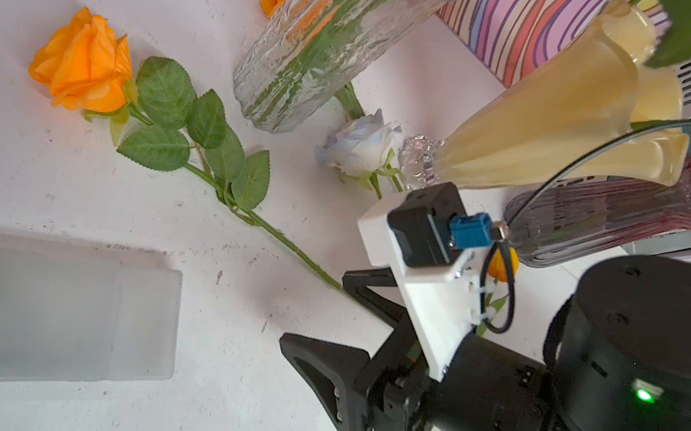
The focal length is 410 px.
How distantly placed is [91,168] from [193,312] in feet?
0.412

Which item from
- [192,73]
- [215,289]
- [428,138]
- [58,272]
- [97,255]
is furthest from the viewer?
[428,138]

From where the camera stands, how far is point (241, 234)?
13.45 inches

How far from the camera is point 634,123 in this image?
0.334 metres

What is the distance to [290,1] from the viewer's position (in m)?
0.304

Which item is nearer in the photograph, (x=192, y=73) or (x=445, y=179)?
(x=192, y=73)

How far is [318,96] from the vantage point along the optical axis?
0.341 m

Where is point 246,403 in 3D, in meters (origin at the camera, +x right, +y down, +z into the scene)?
(-0.080, 0.140, 0.312)

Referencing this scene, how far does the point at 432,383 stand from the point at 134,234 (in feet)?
0.735

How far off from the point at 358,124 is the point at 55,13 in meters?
0.264

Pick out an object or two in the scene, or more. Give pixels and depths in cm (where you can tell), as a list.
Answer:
- small white-blue bud [360, 145]: 39.0 cm
- clear glass vase [339, 16]

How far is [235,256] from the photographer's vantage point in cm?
33.4

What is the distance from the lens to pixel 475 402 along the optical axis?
228 mm

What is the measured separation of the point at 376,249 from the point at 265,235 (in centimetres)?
16.4

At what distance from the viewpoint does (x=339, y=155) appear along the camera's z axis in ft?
1.318

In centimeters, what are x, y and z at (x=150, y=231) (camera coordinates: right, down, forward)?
(-14.9, 1.2, 29.3)

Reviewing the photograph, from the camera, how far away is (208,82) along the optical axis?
0.354m

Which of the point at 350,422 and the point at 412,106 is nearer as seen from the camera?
the point at 350,422
